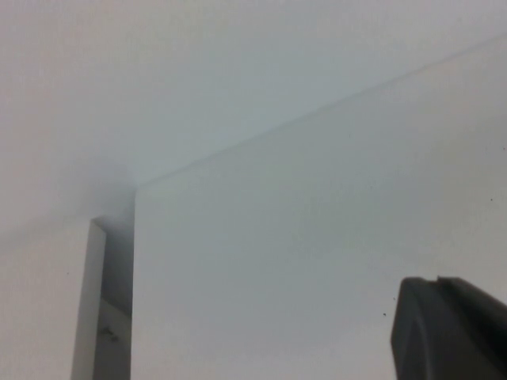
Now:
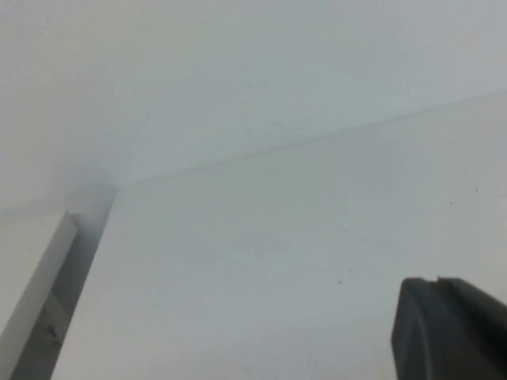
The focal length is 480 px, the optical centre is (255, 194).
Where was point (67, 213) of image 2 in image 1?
[92, 220]
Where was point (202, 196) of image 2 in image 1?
[224, 197]
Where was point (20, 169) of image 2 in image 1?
[33, 190]
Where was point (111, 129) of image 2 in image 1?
[113, 137]
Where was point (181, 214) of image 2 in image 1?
[206, 222]
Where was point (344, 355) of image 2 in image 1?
out of view
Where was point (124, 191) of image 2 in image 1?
[143, 192]
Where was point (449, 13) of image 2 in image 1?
out of view
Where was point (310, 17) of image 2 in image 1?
out of view
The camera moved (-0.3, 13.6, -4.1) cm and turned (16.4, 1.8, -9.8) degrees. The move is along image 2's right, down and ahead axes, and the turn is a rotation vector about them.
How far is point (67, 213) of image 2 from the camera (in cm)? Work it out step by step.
Same point in image 1: (92, 220)
Lens distortion: small
Without the rotation = (92, 220) rotated by (-16.4, -1.8, 9.8) degrees = (52, 332)
Parallax in y = 332 - 213 = 119 px
Pixels from centre = 332 - 194 = 138 px
Depth = (focal length * move down - pixels from centre * move ahead) / parallax = (480 * 13.6 - 138 * (-4.1)) / 119 = (6528 - (-565.8)) / 119 = 7093.8 / 119 = 59.6 cm
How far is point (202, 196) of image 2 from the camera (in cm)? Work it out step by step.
Same point in image 1: (224, 197)
Lens distortion: small
Without the rotation = (224, 197) rotated by (-16.4, -1.8, 9.8) degrees = (195, 331)
Parallax in y = 331 - 196 = 135 px
Pixels from centre = 331 - 194 = 137 px
Depth = (focal length * move down - pixels from centre * move ahead) / parallax = (480 * 13.6 - 137 * (-4.1)) / 135 = (6528 - (-561.7)) / 135 = 7089.7 / 135 = 52.5 cm
